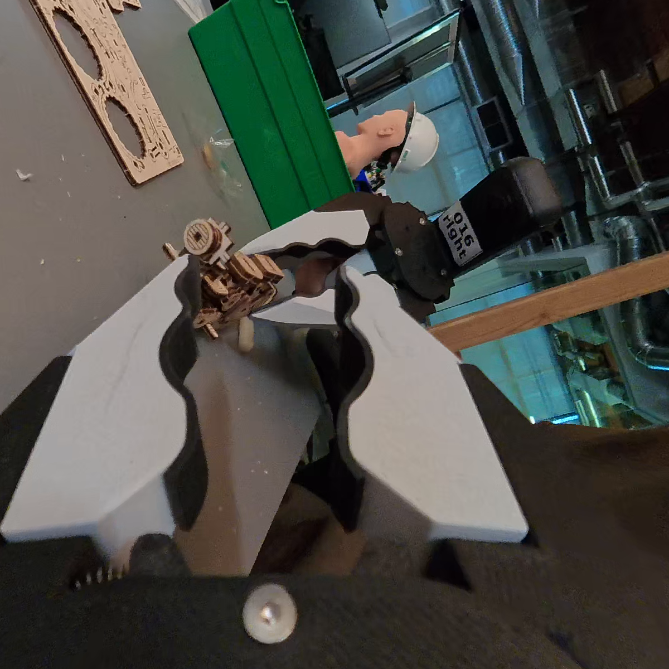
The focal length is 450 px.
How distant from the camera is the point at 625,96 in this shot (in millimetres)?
4087

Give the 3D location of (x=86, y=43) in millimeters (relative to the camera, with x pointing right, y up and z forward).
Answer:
(-129, 151, 207)

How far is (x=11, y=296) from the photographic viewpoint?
4.69 inches

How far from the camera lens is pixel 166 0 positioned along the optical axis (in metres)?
0.383

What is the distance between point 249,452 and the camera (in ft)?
0.824

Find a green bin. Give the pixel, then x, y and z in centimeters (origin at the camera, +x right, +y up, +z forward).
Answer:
(263, 108), at (-7.7, 23.6, 44.4)

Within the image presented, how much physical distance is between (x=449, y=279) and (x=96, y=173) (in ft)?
0.772

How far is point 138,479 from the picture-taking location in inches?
2.62

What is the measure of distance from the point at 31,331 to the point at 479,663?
0.132m

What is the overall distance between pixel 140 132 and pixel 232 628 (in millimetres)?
254

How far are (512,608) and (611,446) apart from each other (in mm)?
347

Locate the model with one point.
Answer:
(228, 283)

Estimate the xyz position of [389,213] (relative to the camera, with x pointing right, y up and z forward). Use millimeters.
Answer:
(34, 84, 308)

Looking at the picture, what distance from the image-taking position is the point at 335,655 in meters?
0.050

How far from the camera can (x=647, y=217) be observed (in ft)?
12.237

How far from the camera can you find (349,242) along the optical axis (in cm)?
28.2
